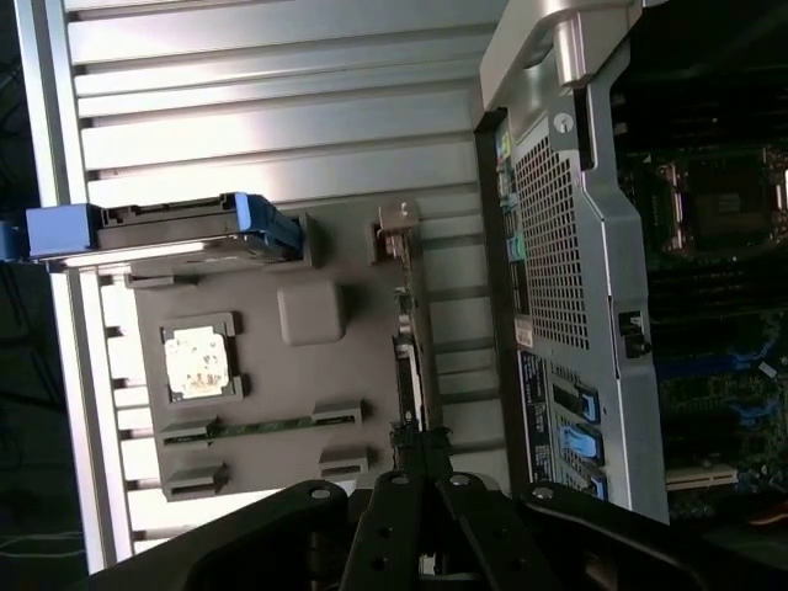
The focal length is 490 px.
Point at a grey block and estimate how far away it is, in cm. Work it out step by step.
Position in the image: (310, 307)
Opposite edges: (279, 317), (341, 309)
Span in pixels = √((341 − 279)² + (317 − 309)²) = 63 px
True span ≈ 2.9 cm
Depth = focal length × true span / span in pixels = 490 × 2.9 / 63 = 22.6 cm
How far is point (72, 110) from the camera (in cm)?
36.4
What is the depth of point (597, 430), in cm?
22.8
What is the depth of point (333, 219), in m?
0.363
